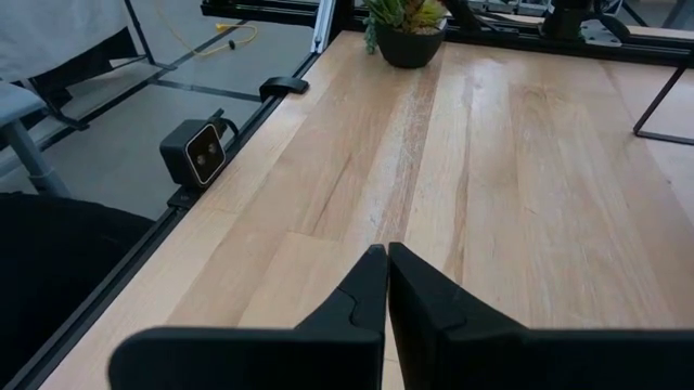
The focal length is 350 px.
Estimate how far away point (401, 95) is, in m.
0.438
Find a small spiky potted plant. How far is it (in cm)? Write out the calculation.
Location: (406, 22)
Opposite edges: (365, 34), (444, 34)
Size in the image = 444 − 365 = 79 px
Physical size ≈ 10.8 cm
Depth = focal length × physical size ÷ size in the image = 350 × 10.8 ÷ 79 = 47.8 cm
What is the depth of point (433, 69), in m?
0.490
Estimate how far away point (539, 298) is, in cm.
24.1
